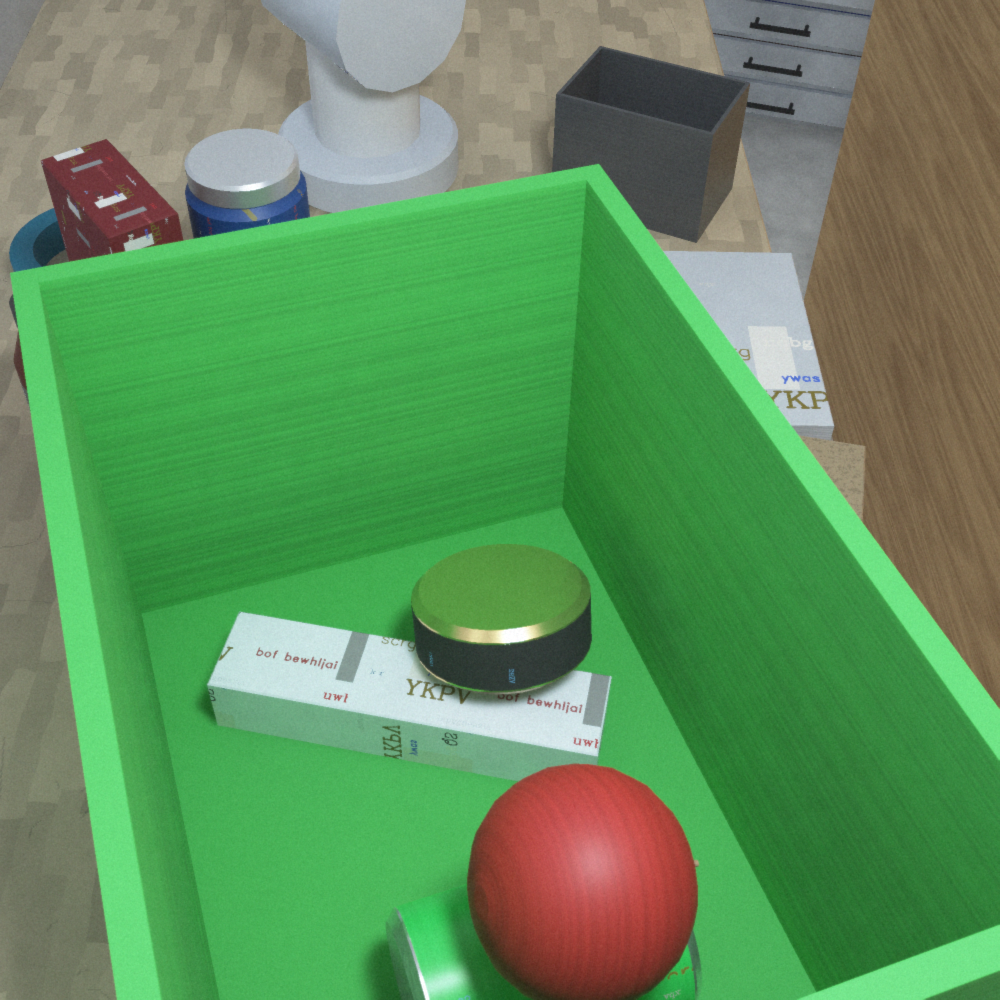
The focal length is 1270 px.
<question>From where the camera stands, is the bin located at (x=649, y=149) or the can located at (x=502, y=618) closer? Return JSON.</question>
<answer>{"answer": "can"}</answer>
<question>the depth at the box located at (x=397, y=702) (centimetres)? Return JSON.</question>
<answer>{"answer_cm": 59.2}</answer>
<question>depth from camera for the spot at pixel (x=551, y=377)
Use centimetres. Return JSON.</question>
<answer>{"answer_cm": 65.0}</answer>
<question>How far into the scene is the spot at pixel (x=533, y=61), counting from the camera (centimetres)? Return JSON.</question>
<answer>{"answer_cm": 108.8}</answer>
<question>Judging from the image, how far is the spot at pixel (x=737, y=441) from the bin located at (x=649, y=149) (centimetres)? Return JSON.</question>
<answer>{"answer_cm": 45.1}</answer>
